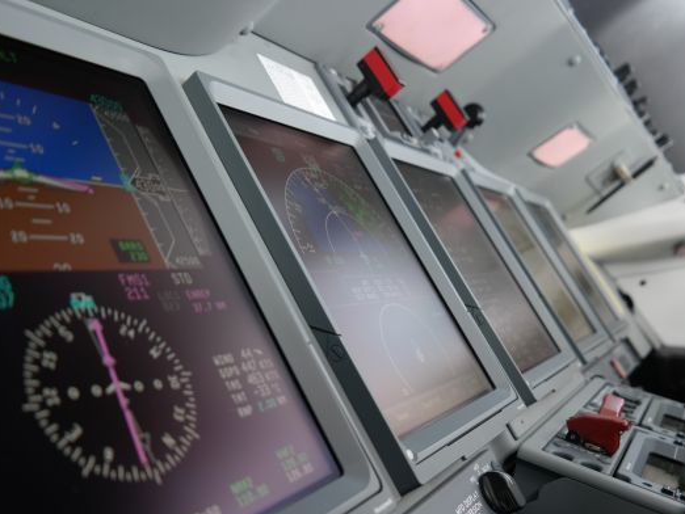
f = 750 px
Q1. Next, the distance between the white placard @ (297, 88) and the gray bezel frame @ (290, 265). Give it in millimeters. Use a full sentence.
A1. The vector from the white placard @ (297, 88) to the gray bezel frame @ (290, 265) has a length of 242 mm.

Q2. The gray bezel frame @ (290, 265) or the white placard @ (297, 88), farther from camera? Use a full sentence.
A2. As for the gray bezel frame @ (290, 265) and the white placard @ (297, 88), the farther away is the white placard.

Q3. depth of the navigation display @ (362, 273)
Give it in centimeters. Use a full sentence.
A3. In camera coordinates, the navigation display @ (362, 273) has a depth of 50.3 cm.

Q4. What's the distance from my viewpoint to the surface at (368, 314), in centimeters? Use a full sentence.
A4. Measured from the camera, the surface at (368, 314) is 48.4 cm away.

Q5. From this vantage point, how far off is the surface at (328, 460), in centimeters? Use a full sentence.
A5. The camera is separated from the surface at (328, 460) by 39.1 cm.

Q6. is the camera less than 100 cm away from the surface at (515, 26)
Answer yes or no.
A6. yes

